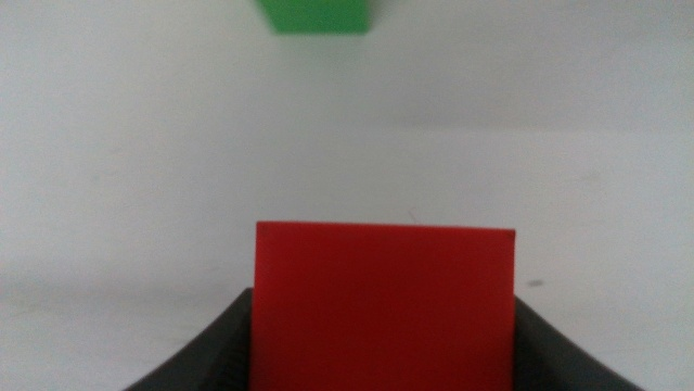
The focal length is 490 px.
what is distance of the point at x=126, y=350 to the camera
Close to 26.3 centimetres.
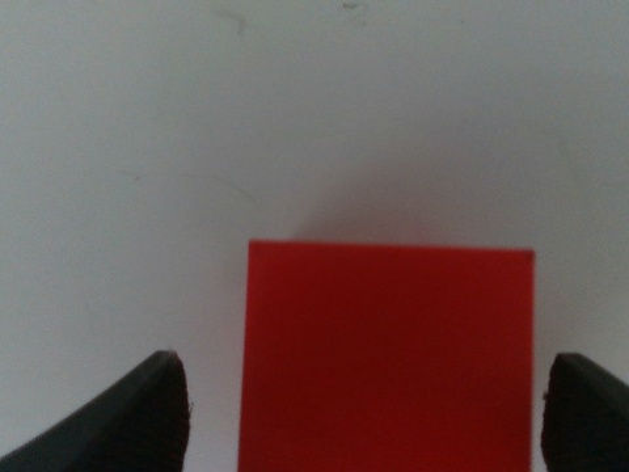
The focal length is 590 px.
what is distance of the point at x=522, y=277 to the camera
Close to 10.9 centimetres.
